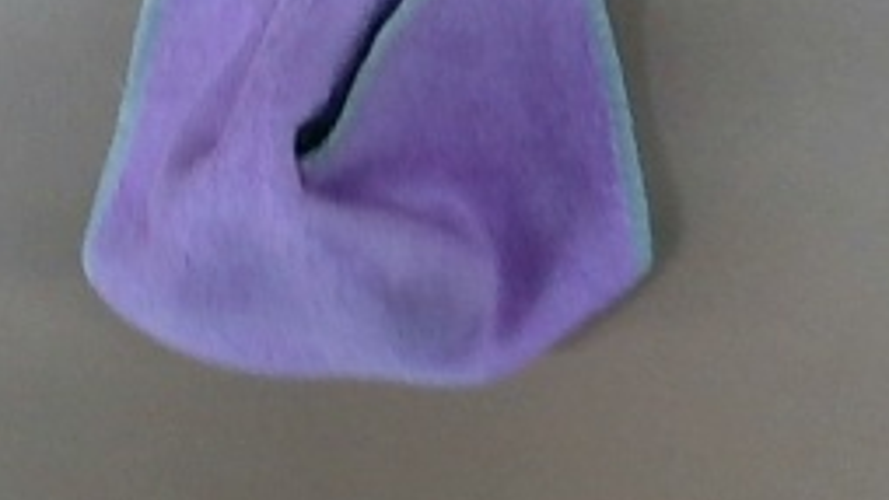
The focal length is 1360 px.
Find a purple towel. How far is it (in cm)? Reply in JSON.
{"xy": [376, 173], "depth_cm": 32.1}
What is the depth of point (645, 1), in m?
0.333
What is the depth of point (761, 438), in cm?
36.2
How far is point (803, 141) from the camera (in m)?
0.335
